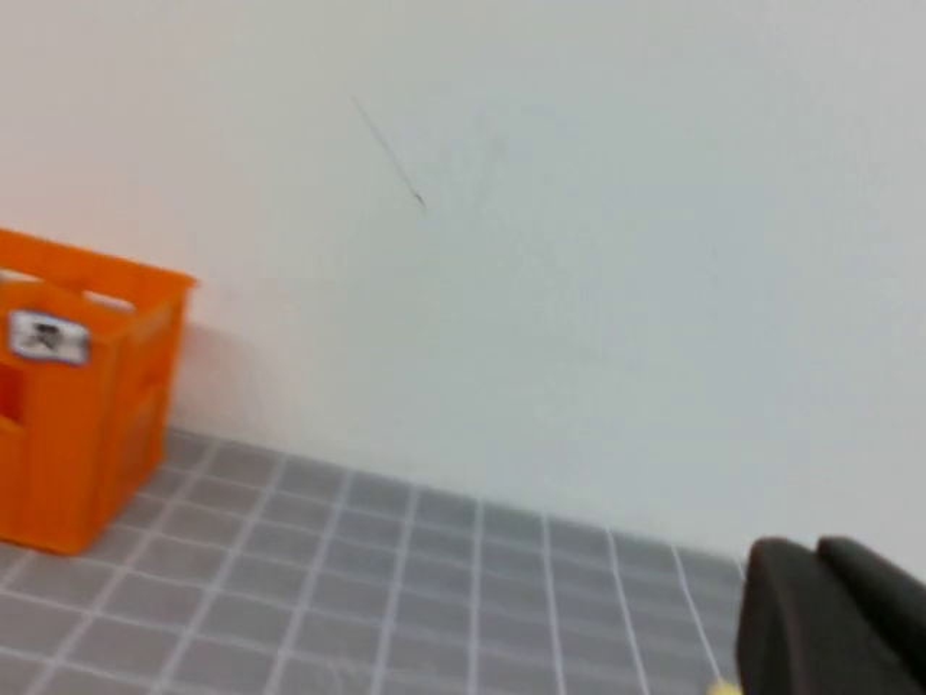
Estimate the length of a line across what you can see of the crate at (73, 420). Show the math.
Actual span ~ 18.4 cm
Opposite edges: (43, 549), (98, 253)
Span in the image = sqrt((98 - 43)**2 + (549 - 253)**2) = 301 px
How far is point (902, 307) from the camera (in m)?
0.58
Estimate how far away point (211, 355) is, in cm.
61.7
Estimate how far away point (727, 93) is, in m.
0.55
